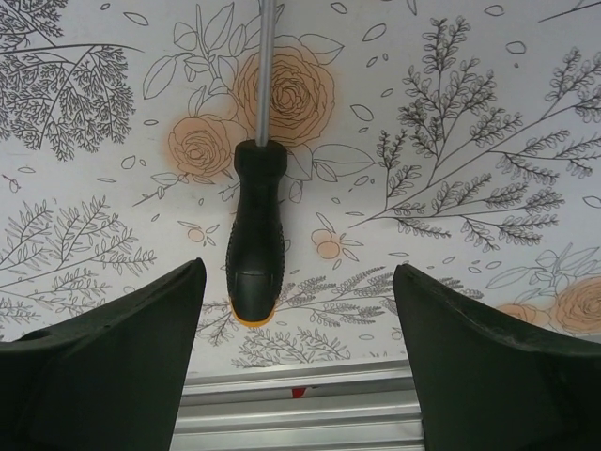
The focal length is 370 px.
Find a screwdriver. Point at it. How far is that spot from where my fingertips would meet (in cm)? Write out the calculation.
Where the fingertips would meet: at (298, 271), depth ≈ 14.9 cm
Screwdriver: at (255, 248), depth ≈ 15.1 cm
Ahead = object depth - fingertip depth = 15.1 - 14.9 = 0.2 cm
Right of the fingertips ≈ -1.7 cm
Down from the fingertips ≈ -0.9 cm
Straight-line distance = sqrt(ahead^2 + right^2 + down^2) = sqrt(0.2^2 + (-1.7)^2 + (-0.9)^2) = 1.9 cm
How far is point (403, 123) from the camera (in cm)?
14.3
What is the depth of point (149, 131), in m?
0.152
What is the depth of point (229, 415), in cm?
25.1
